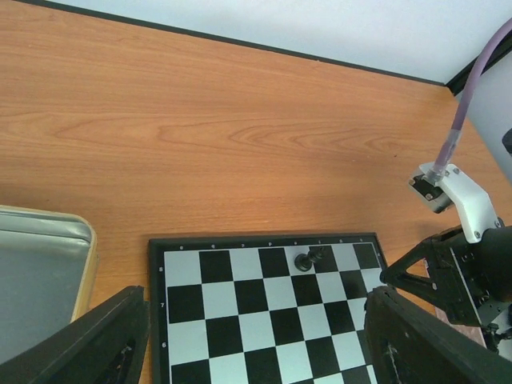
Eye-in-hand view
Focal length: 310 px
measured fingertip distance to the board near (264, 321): 219 mm
